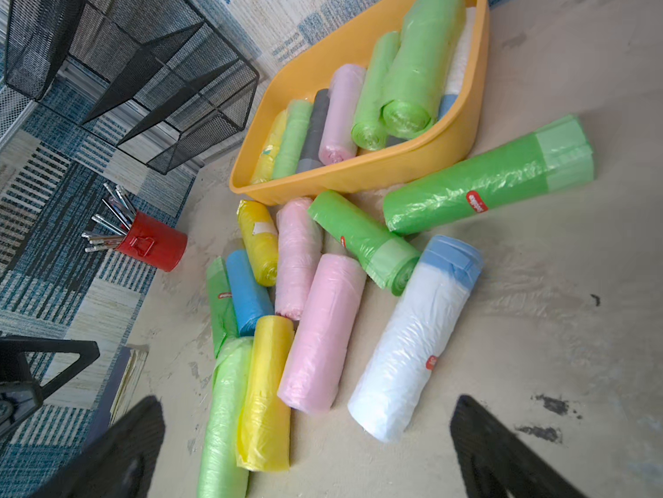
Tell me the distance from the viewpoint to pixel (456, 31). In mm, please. 295 mm.
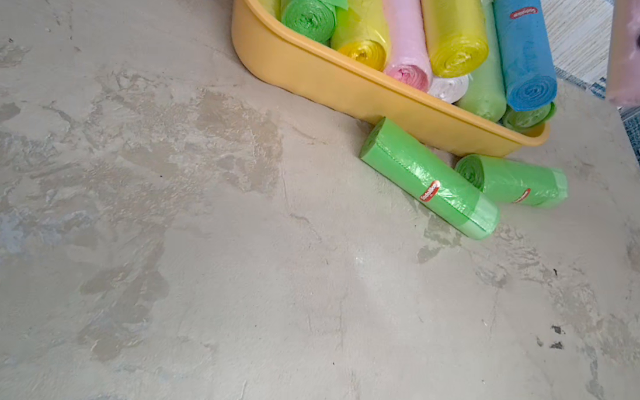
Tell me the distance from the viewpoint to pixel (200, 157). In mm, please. 302 mm.
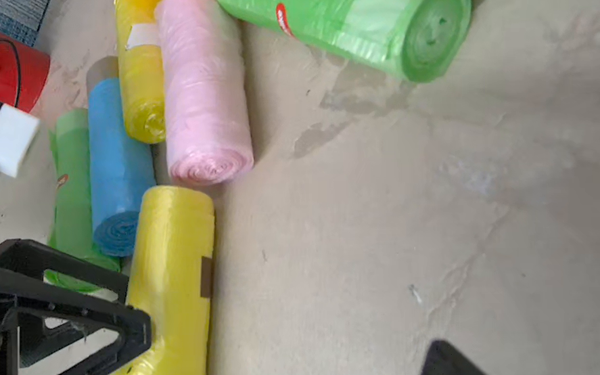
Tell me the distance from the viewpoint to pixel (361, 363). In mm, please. 211 mm.
